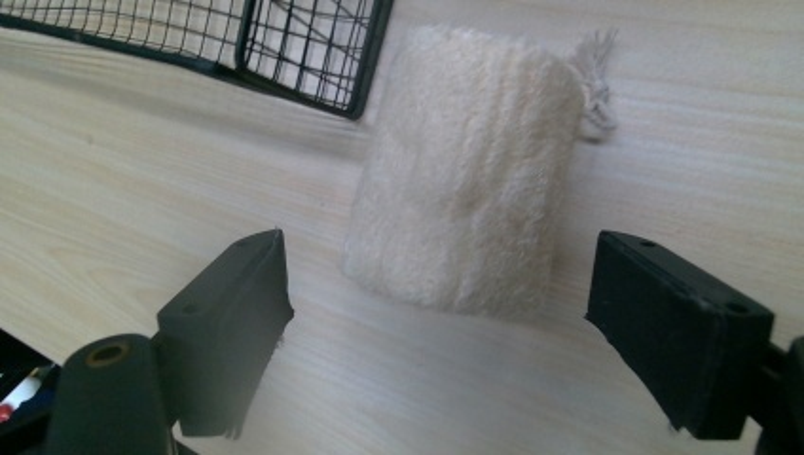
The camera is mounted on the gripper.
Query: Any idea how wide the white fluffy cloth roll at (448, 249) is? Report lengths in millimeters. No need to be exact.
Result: Around 55 mm
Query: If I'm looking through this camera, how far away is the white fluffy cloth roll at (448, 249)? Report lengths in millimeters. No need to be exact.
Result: Around 106 mm
